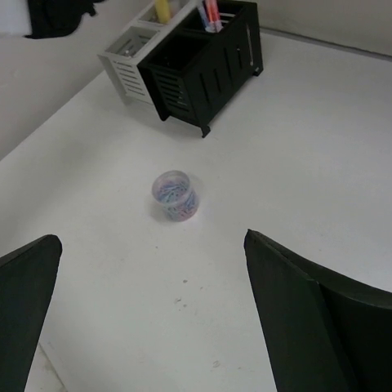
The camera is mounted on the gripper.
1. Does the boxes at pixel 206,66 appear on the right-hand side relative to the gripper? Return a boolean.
True
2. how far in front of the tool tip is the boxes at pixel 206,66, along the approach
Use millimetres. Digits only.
388
